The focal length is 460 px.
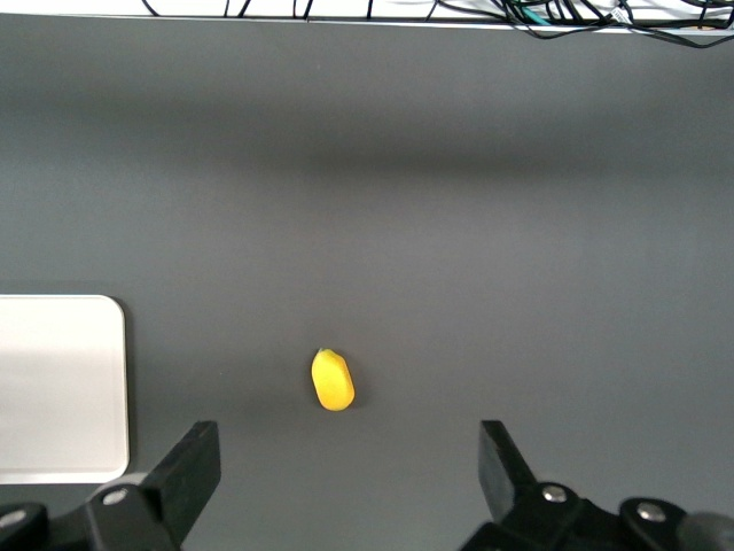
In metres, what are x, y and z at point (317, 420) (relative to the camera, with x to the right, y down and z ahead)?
(-0.078, 0.203, 0.623)

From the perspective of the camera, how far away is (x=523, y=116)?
0.596m

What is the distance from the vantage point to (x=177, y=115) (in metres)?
0.592

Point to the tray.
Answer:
(59, 385)

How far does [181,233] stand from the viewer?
0.602 m

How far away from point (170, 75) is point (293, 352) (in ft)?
1.294

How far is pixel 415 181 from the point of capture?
1.970 feet

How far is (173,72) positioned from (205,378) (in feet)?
1.320

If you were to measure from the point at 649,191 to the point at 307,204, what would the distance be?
452 mm

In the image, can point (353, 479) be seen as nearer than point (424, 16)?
No

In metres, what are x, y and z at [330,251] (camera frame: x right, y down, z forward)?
(-0.057, -0.027, 0.605)

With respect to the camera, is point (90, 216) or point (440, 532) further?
point (440, 532)

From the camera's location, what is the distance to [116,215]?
0.601 m

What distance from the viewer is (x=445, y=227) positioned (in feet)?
1.982

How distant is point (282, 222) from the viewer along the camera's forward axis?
23.69 inches

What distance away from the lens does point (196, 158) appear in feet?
1.953

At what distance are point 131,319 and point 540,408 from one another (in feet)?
1.852
